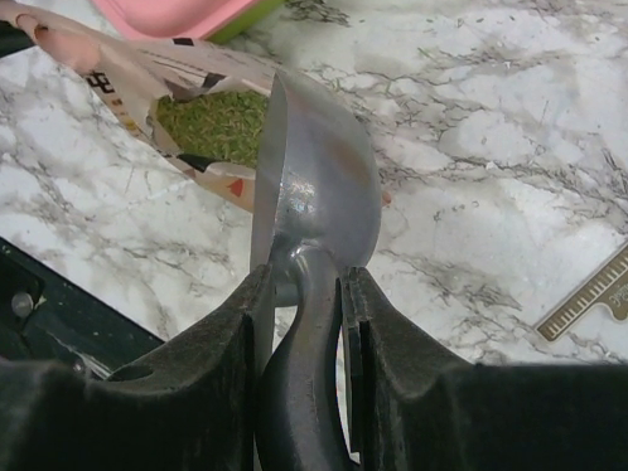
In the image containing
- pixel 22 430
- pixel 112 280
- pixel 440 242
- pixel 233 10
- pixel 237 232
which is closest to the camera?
pixel 22 430

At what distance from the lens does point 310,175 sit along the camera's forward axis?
0.159 metres

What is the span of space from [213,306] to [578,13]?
17.37 inches

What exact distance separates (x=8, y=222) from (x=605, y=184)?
640mm

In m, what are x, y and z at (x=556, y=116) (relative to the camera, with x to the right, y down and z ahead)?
(0.212, -0.104, 0.419)

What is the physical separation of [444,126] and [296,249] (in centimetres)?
33.4

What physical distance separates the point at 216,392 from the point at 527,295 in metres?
0.419

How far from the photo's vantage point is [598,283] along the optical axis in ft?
1.347

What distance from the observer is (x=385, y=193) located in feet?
1.524

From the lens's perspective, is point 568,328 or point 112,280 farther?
point 112,280

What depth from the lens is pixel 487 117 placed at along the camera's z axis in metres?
0.436

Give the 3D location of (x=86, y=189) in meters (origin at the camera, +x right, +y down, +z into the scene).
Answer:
(-0.255, -0.052, 0.562)

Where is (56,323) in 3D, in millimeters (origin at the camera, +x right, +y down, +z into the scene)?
(-295, 100, 582)

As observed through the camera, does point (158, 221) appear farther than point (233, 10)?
Yes

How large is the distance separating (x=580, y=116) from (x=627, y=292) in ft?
0.503

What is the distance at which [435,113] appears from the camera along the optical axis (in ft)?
1.472

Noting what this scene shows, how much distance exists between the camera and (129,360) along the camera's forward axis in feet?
1.833

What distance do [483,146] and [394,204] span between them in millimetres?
96

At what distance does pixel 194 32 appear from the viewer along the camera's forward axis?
42.2cm

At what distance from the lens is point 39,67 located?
0.572 meters

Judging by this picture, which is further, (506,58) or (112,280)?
(112,280)

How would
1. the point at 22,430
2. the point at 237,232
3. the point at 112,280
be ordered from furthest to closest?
the point at 112,280 > the point at 237,232 > the point at 22,430

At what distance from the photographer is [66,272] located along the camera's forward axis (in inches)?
22.69
